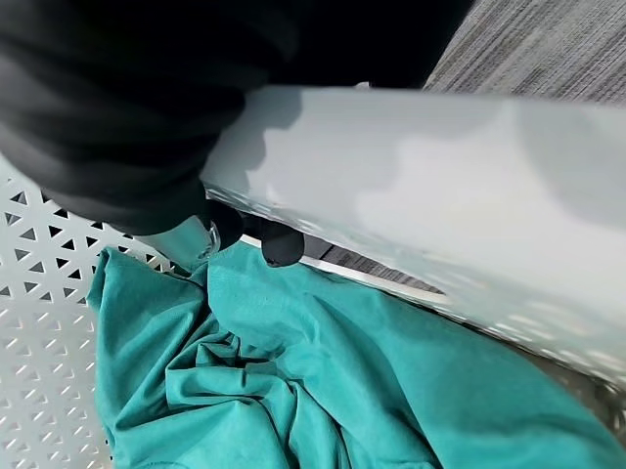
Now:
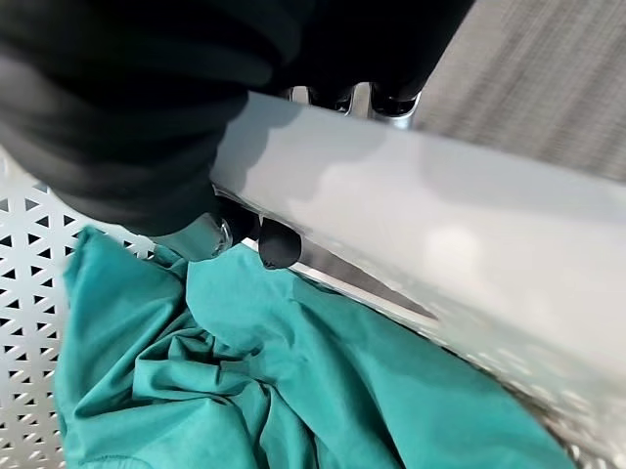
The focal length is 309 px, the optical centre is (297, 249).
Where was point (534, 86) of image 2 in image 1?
out of view
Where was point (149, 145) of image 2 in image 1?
on the gripper
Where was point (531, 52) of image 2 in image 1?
out of view
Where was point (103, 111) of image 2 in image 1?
on the gripper
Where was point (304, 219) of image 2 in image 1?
moved
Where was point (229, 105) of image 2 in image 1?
on the gripper
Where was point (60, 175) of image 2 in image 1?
on the gripper
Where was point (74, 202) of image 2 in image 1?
on the gripper
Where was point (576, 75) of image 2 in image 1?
out of view
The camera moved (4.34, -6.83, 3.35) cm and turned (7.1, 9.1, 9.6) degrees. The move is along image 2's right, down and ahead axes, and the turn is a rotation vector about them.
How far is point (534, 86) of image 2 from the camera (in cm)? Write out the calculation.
Same point in image 1: out of view, so can't triangulate
Depth by eye ≈ 56.6 cm
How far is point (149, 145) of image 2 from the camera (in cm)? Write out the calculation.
Same point in image 1: it moves with the camera, so can't triangulate
Depth by eye ≈ 5.7 cm
